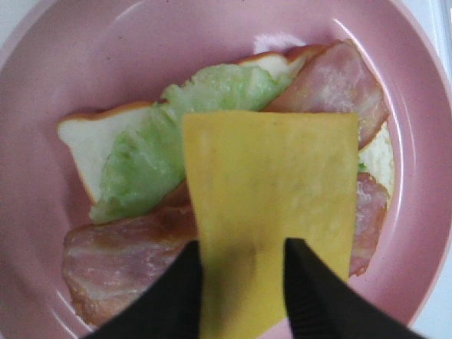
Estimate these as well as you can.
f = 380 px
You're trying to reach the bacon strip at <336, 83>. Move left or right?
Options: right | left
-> right
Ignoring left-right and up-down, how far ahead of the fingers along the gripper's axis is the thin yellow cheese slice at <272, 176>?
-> 1.1 cm
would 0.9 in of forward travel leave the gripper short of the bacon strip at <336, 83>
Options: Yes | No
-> Yes
